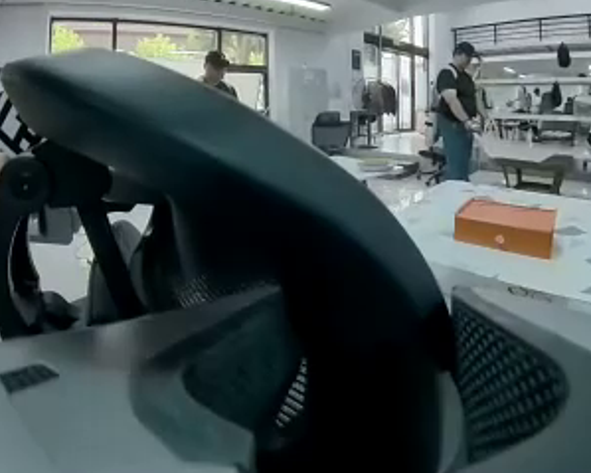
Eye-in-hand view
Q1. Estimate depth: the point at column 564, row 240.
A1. roughly 1.9 feet

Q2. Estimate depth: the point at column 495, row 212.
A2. roughly 2.2 feet

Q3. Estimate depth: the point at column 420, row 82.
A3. roughly 15.8 feet

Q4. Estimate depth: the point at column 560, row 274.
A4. roughly 1.6 feet

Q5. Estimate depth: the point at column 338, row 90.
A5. roughly 16.9 feet

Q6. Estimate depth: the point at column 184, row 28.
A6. roughly 13.4 feet

